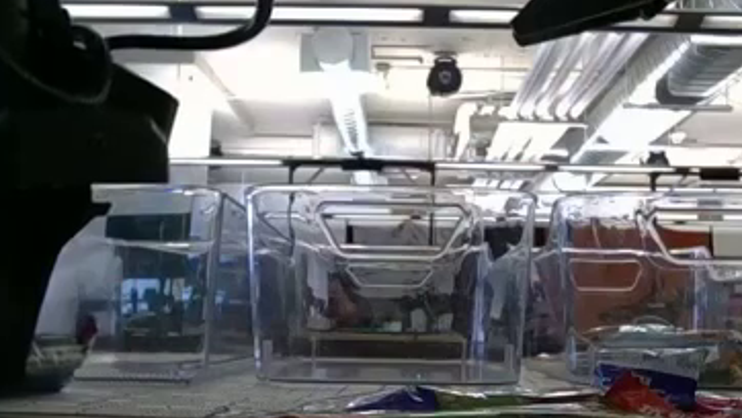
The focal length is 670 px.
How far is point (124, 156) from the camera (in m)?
0.201
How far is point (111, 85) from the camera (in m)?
0.269
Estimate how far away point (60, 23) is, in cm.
25.5
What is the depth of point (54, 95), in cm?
18.7
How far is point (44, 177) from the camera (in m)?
0.182
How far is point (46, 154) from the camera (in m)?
0.182
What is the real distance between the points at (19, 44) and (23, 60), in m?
0.006
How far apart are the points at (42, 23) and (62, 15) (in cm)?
0.8
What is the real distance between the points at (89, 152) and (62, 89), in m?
0.075
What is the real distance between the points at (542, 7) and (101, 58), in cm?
23.3
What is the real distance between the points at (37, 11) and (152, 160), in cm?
8.9
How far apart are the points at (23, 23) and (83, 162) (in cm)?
8.8
